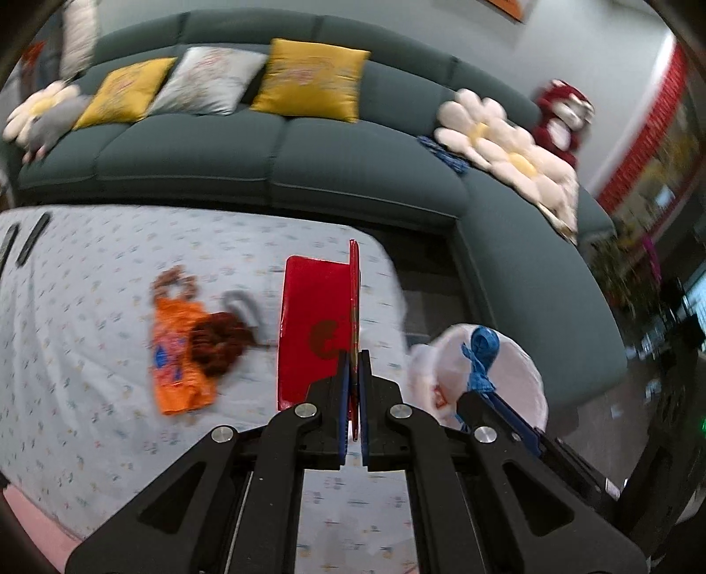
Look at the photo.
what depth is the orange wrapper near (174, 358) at around 270 millimeters
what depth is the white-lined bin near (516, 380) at around 417 millimeters
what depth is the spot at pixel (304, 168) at around 771 millimeters
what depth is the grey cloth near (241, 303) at around 341 millimeters
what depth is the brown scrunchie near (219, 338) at around 294 millimeters
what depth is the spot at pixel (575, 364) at around 552 millimeters
